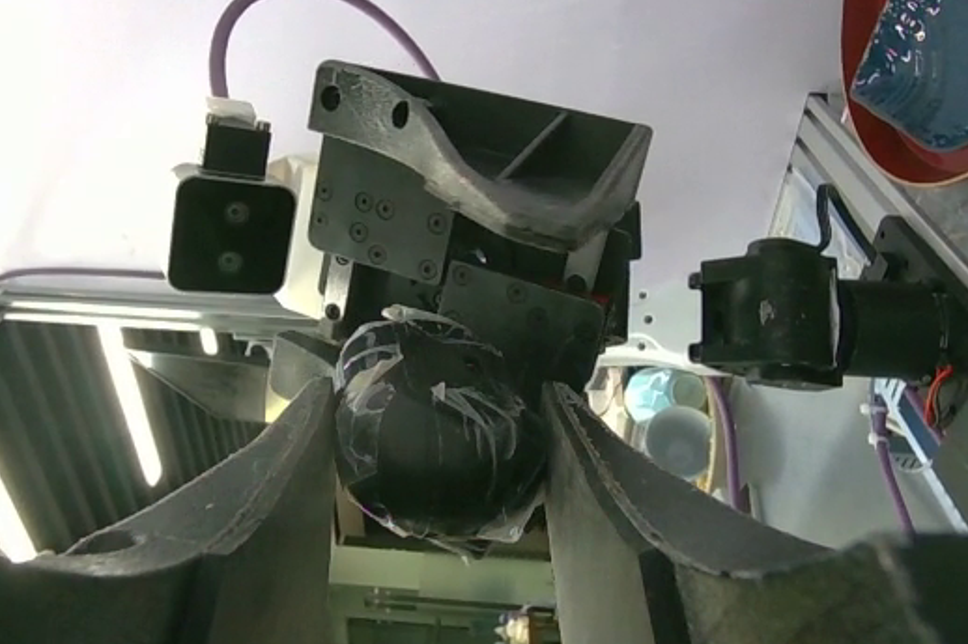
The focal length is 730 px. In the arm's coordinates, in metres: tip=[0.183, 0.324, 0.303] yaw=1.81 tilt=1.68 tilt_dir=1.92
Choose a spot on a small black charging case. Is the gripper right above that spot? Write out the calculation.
Small black charging case: at (432, 447)
Spot straight below the gripper: (494, 395)
Error right in the picture ≈ -0.017 m
Error up in the picture ≈ -0.012 m
Picture right, in the arm's axes = (cos(yaw), sin(yaw)) = (cos(1.81), sin(1.81)) = (-0.237, 0.972)
Picture up, in the arm's axes = (-sin(yaw), cos(yaw)) = (-0.972, -0.237)
Move = error right · picture right + error up · picture up = -0.017 · (-0.237, 0.972) + (-0.012) · (-0.972, -0.237) = (0.016, -0.014) m
Target = tip + move = (0.183, 0.324) + (0.016, -0.014) = (0.199, 0.310) m
Length of the move = √(0.016² + (-0.014)²) = 0.021 m
Lined up (within 0.02 m)? 0.021 ≥ 0.02, so no
